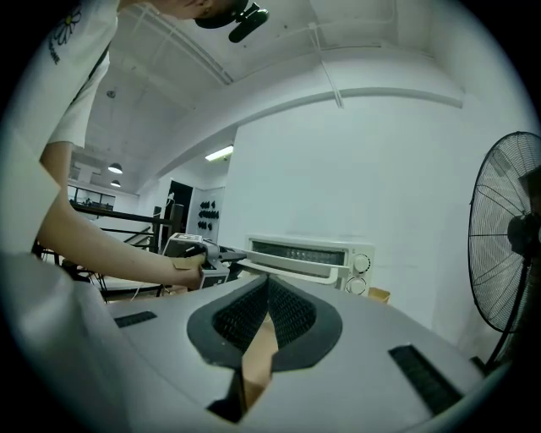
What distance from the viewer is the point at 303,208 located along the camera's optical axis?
75.6cm

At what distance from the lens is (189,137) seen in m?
1.724

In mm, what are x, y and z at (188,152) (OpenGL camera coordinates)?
(-1294, 971, -1728)

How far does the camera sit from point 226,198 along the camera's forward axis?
1.088m

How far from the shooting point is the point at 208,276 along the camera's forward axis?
6.98 inches

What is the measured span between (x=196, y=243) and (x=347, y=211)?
27.42 inches

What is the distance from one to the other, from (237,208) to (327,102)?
1133 millimetres

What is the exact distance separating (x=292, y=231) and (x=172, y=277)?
66.5 centimetres

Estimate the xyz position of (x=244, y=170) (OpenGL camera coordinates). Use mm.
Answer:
(-218, 366, -1040)

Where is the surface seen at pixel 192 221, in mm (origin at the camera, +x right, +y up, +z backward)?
(-2607, -272, -3899)

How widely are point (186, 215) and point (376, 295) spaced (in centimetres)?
470.9

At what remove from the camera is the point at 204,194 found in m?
4.153

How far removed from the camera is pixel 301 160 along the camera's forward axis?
813 millimetres

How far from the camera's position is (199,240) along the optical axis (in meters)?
0.245

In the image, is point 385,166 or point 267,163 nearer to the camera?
point 385,166

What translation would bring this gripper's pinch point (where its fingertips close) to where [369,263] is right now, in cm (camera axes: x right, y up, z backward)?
(26.9, -7.8, -17.2)

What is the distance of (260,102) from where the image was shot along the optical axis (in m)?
1.070

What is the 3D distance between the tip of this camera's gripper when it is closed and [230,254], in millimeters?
203

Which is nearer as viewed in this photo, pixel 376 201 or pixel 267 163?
pixel 376 201

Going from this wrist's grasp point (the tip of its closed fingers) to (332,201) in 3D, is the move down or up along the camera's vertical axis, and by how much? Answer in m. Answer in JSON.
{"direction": "up", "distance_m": 0.122}

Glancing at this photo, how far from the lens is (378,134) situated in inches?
23.35

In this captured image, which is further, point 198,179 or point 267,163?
point 198,179

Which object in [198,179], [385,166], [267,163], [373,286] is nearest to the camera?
[373,286]

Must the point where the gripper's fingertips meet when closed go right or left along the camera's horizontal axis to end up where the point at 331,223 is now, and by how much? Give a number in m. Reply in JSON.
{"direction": "right", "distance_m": 0.343}

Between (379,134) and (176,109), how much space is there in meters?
3.755

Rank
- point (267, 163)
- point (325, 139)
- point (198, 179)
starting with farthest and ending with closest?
1. point (198, 179)
2. point (267, 163)
3. point (325, 139)

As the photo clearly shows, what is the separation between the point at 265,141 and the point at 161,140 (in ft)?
12.936
